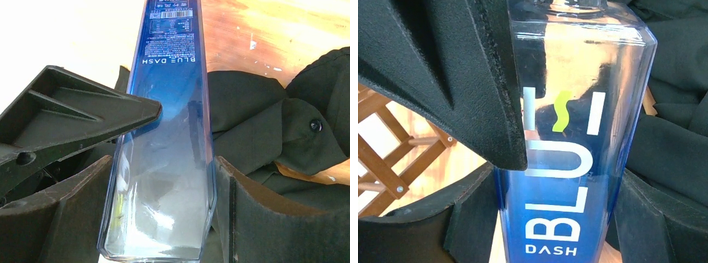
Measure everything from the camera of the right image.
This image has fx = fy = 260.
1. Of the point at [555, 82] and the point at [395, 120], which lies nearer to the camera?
point at [555, 82]
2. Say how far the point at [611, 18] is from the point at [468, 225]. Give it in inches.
3.5
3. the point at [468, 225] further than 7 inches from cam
No.
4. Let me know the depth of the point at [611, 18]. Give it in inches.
3.3
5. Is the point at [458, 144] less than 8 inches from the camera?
No.
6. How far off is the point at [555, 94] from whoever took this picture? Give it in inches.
3.5
